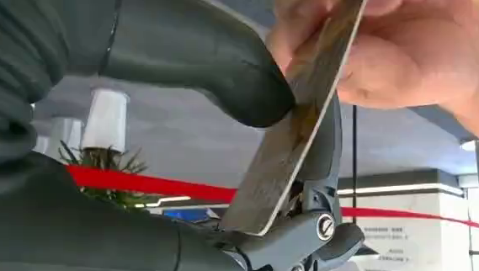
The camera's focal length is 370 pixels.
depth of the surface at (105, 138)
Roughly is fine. approximately 9 feet
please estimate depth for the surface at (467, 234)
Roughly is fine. approximately 16 feet
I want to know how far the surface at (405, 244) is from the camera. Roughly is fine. approximately 16 feet
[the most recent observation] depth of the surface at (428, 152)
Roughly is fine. approximately 14 feet
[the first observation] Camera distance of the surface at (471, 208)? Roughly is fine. approximately 16 feet
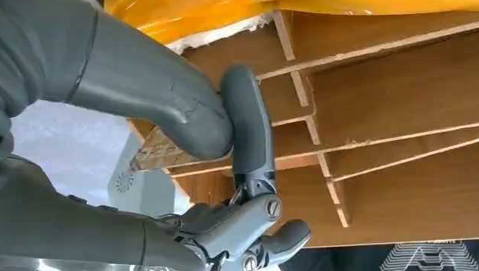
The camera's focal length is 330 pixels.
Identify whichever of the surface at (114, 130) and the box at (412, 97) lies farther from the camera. the surface at (114, 130)
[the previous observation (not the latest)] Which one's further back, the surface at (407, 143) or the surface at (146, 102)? the surface at (407, 143)
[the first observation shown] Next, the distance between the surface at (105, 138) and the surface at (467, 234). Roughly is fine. approximately 17 feet
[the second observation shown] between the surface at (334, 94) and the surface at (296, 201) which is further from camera the surface at (296, 201)
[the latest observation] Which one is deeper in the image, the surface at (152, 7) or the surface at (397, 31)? the surface at (152, 7)
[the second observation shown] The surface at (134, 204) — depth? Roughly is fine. approximately 4 feet
